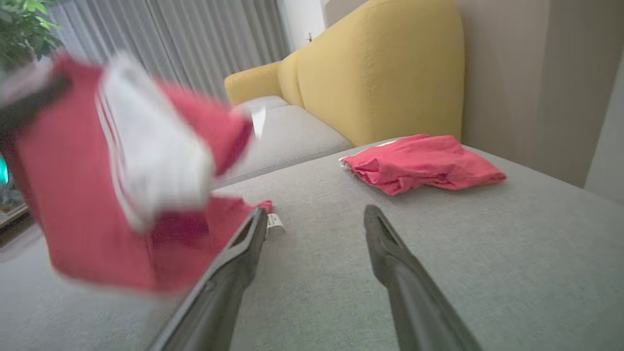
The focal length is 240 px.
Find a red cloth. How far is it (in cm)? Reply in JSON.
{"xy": [424, 163], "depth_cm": 29.5}
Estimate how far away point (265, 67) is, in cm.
264.9
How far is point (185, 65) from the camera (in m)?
3.148
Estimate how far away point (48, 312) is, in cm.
27.3
